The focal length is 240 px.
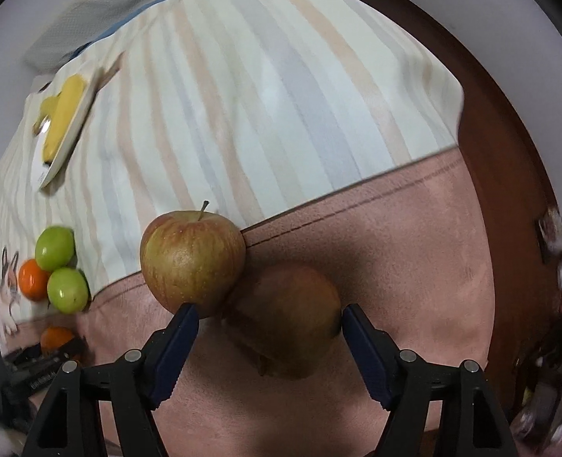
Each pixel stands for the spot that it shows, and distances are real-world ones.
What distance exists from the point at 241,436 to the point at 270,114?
0.835 feet

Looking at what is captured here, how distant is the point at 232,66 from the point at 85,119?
0.20 metres

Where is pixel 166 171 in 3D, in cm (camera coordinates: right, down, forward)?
(-8.8, -4.5, 16.7)

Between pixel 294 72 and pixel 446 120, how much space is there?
121mm

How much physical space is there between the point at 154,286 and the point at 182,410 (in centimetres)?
13.7

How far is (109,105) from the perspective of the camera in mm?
180

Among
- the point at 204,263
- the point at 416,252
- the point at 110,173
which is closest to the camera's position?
the point at 204,263

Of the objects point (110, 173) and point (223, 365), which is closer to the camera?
point (223, 365)

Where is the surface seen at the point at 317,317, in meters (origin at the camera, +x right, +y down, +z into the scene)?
(0.018, 0.042, 0.109)

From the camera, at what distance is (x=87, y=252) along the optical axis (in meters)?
0.18

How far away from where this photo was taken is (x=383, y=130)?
136 millimetres

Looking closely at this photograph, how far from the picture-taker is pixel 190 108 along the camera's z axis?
6.44 inches

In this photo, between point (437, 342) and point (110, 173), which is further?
point (110, 173)

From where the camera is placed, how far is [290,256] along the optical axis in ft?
0.49

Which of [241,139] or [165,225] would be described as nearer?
[165,225]

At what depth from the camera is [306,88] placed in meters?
0.14

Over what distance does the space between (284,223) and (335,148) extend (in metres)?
0.06

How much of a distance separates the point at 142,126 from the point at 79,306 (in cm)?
20.1

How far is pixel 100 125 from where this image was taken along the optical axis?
0.18 metres

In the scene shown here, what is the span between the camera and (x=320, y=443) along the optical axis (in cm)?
13.8

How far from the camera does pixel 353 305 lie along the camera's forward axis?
0.360ft

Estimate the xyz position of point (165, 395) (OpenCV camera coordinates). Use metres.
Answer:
(-0.041, 0.059, 0.062)

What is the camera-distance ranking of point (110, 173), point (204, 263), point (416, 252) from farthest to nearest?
point (110, 173)
point (416, 252)
point (204, 263)
